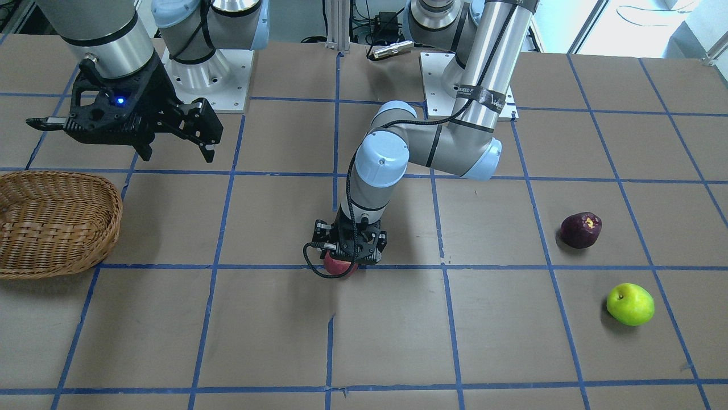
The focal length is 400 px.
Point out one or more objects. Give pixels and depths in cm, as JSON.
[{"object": "dark red apple", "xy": [578, 230], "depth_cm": 85.0}, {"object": "woven wicker basket", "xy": [52, 224], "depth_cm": 85.4}, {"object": "aluminium frame post", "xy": [336, 12], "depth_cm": 109.0}]
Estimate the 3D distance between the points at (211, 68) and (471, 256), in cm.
80.7
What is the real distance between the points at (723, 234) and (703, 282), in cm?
16.2
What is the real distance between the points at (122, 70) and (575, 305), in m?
0.885
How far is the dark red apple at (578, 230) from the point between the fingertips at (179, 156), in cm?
78.8
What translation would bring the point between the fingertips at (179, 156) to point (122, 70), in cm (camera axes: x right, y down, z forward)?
2.1, -6.7, -16.9
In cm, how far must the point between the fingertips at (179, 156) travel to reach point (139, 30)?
20.6
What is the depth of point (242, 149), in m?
0.995
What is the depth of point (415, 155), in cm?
65.8
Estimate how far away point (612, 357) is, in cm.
78.9
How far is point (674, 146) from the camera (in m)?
1.072
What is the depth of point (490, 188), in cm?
97.5
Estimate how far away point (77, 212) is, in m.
0.870
